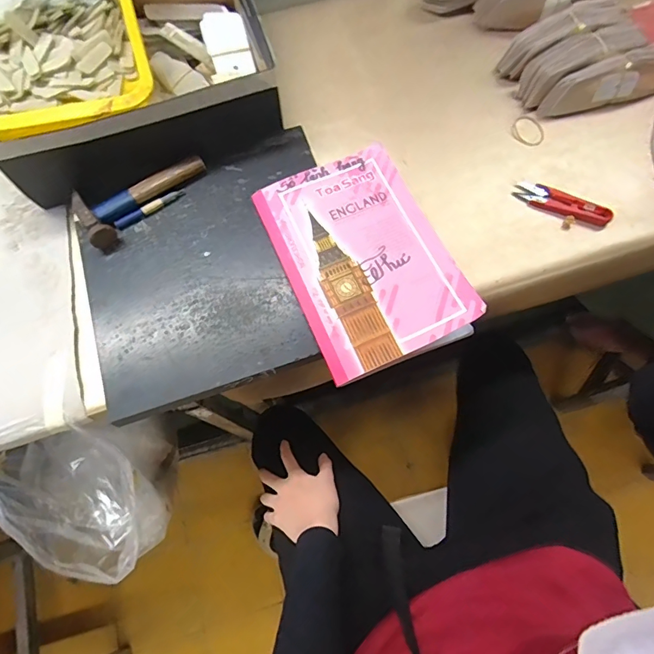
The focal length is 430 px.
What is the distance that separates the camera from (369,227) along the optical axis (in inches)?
19.26

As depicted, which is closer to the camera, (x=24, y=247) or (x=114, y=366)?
(x=114, y=366)

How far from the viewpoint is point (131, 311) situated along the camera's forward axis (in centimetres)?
48.1

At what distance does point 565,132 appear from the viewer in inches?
22.05

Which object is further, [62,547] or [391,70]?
[391,70]

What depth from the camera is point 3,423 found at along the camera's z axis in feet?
1.523

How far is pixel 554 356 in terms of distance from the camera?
1.164 meters

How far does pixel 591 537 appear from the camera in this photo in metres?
0.523

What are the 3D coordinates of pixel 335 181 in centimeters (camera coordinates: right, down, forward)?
(1.0, -17.0, 50.8)

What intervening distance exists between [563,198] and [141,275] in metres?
0.510

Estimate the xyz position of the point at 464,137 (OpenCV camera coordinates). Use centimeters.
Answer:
(18.5, -25.5, 58.6)

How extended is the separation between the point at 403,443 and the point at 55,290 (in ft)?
2.847

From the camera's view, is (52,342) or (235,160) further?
(235,160)

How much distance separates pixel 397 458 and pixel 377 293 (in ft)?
2.513

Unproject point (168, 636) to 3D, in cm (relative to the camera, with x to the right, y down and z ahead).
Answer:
(-36.8, 71.7, 100.7)

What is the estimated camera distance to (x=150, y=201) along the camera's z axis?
1.694ft

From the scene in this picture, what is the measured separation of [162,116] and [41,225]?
218 millimetres

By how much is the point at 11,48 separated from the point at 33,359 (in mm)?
353

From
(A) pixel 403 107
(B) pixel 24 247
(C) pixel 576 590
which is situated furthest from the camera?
(A) pixel 403 107

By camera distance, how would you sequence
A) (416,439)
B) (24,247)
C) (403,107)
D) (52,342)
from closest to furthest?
(52,342) → (24,247) → (403,107) → (416,439)

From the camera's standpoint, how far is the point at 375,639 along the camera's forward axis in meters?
0.469

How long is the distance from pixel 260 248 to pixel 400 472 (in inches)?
31.84

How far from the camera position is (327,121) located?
588mm
